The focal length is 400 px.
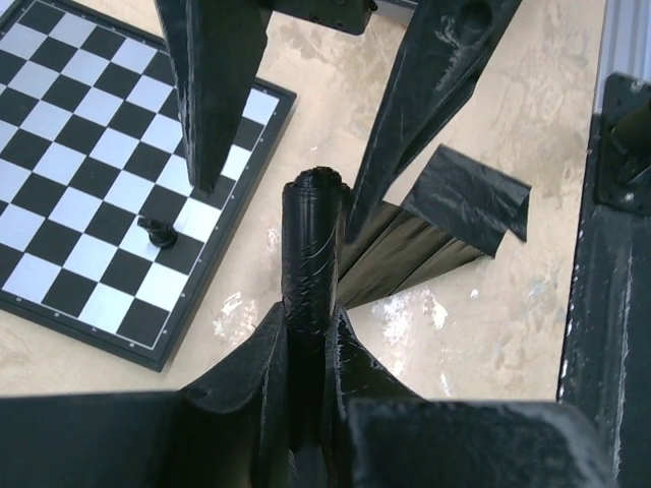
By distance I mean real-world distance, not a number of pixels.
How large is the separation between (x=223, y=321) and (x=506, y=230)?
325mm

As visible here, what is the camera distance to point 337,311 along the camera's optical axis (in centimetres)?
13.2

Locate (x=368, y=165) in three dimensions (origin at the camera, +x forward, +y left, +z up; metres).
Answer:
(0.120, -0.011, 0.025)

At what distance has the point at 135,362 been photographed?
343mm

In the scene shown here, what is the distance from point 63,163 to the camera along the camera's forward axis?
0.38 m

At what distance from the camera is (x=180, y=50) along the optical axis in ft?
0.40

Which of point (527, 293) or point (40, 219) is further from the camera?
point (527, 293)

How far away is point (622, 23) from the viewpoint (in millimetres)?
565

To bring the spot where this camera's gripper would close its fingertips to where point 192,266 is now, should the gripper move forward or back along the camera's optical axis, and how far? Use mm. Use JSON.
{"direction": "forward", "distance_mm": 224}

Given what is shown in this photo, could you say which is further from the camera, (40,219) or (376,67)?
(376,67)

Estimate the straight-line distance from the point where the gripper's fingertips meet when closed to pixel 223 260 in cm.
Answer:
27.0

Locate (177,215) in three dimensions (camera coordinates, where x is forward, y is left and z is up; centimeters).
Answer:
(38.3, 15.0, 3.1)

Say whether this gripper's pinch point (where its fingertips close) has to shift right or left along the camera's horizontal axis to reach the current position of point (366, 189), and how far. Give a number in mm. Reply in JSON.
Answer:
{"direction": "right", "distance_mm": 19}

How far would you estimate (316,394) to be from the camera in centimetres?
11.3

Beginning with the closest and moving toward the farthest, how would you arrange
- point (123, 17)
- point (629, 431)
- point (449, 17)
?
point (449, 17), point (629, 431), point (123, 17)

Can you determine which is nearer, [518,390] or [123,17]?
[518,390]

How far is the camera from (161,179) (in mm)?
390

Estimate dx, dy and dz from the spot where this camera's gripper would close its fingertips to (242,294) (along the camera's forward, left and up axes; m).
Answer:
(0.244, 0.080, -0.022)

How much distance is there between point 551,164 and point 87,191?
520mm

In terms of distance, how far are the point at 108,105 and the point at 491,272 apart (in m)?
0.44

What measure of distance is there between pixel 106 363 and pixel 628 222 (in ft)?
1.93

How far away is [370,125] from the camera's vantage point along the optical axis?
464 millimetres

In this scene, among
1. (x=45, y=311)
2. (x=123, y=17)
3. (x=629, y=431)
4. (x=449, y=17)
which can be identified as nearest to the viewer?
(x=449, y=17)

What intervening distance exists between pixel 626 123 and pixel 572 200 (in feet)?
0.38

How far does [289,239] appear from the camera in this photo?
111 mm

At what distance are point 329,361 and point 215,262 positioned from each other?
0.31m

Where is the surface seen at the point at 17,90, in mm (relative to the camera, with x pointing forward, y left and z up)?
(395, 317, 158)
